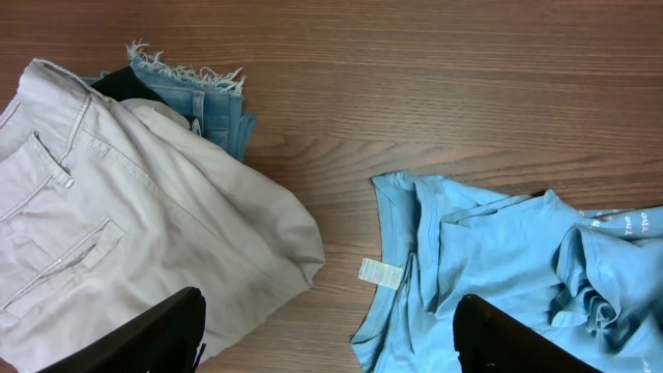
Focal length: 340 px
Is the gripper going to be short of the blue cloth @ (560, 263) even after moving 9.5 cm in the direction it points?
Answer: yes
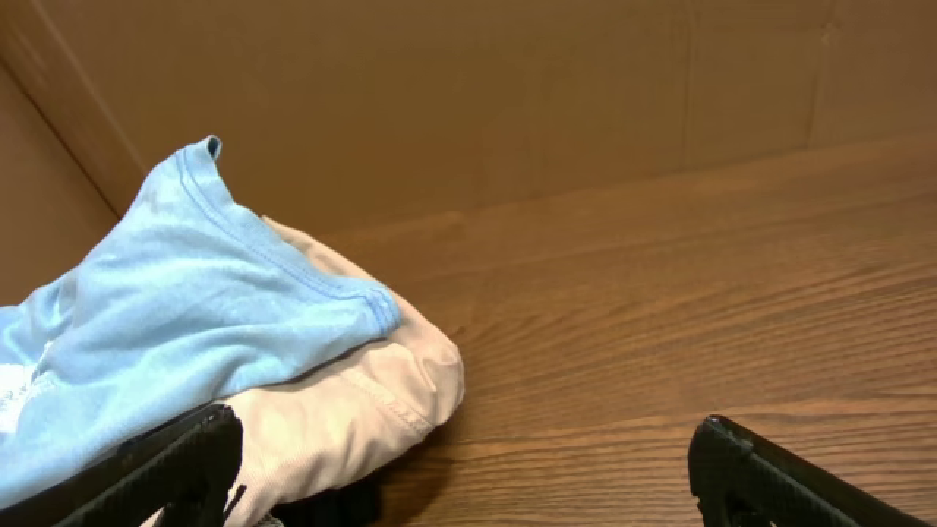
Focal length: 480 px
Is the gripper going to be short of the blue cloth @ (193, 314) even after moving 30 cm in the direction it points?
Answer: no
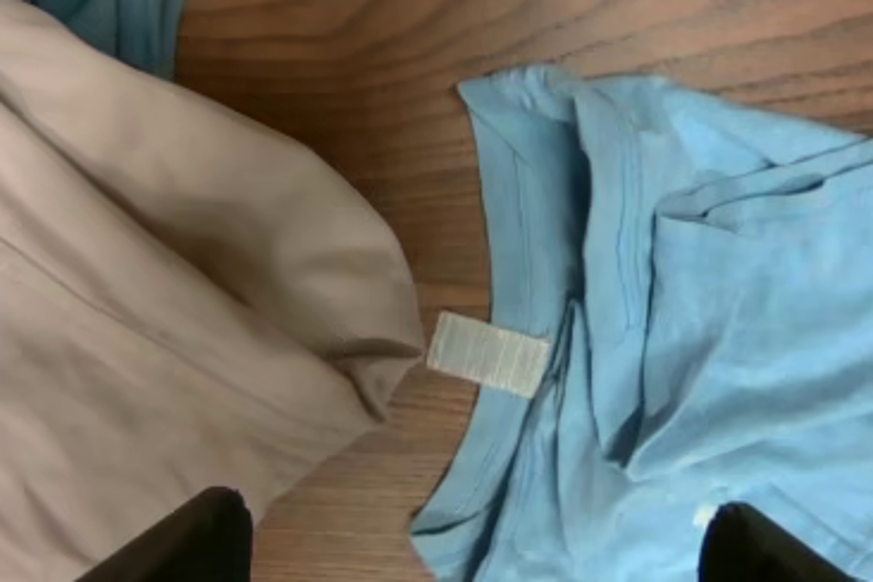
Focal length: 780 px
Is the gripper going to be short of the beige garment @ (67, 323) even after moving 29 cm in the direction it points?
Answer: no
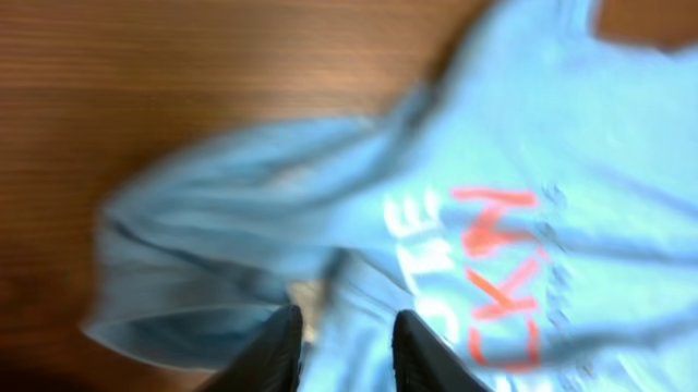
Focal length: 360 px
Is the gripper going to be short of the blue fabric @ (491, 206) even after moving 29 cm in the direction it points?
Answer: no
